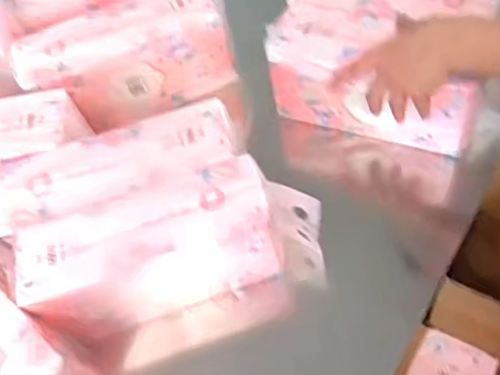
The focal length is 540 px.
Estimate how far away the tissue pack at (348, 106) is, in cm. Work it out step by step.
Edges: (267, 57), (471, 123)
Physical size ≈ 27.0 cm
Size in pixels = √((471 − 267)² + (123 − 57)²) = 214 px
Depth = focal length × physical size / size in pixels = 540 × 27.0 / 214 = 68.1 cm
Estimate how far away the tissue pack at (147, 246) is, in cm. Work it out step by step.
Edges: (16, 300), (269, 211)
Physical size ≈ 29.2 cm
Size in pixels = √((269 − 16)² + (300 − 211)²) = 268 px
Depth = focal length × physical size / size in pixels = 540 × 29.2 / 268 = 58.8 cm
